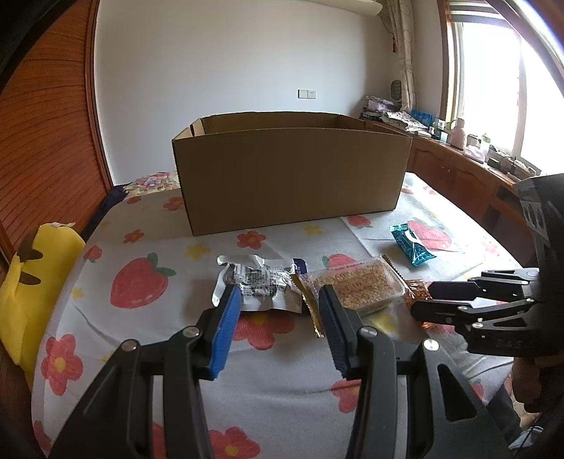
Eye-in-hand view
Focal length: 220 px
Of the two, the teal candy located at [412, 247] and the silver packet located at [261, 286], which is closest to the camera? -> silver packet
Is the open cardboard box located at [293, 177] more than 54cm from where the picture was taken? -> No.
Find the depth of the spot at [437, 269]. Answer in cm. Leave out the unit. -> 20.5
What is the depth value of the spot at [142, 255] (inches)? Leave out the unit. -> 8.9
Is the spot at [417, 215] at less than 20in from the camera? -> Yes.
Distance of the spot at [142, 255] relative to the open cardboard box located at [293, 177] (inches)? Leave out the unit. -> 8.1
